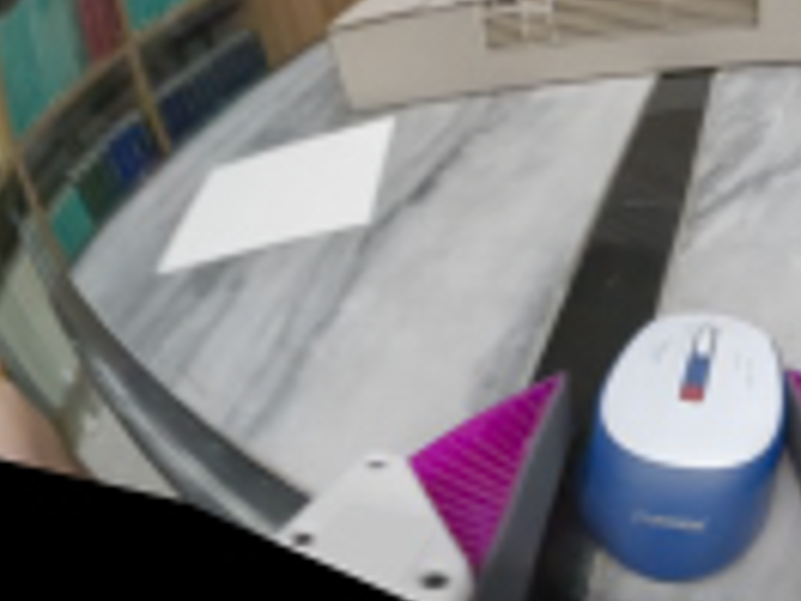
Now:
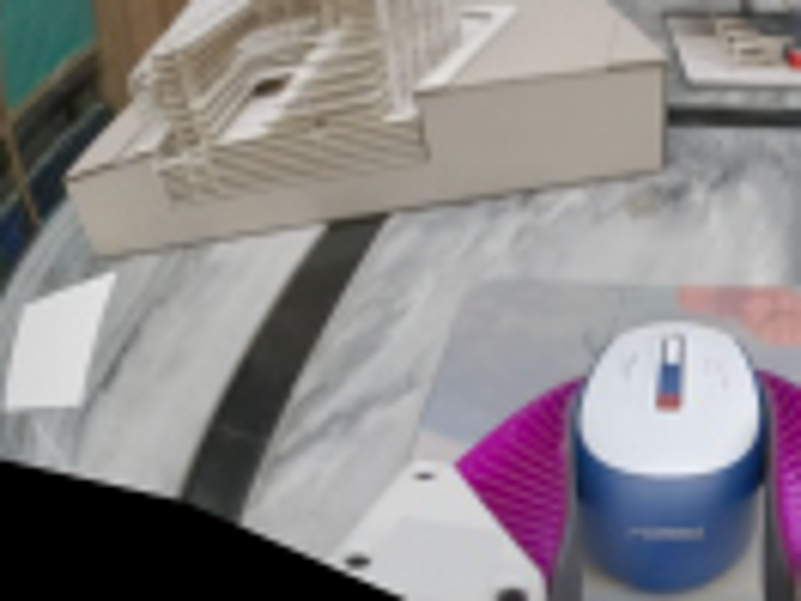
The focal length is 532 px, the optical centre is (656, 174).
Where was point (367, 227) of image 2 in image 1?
[697, 77]
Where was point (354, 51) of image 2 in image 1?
out of view
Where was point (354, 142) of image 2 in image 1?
[702, 5]
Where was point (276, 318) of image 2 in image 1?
[646, 129]
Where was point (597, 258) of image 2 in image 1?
out of view
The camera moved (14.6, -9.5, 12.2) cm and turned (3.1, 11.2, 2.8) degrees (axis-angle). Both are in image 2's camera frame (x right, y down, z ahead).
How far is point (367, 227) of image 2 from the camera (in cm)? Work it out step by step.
In image 1: (697, 77)
Lens distortion: too large to triangulate
Estimated depth ≈ 32.8 cm
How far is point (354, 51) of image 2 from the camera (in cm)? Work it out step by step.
In image 1: out of view, so can't triangulate
Estimated depth ≈ 28.4 cm
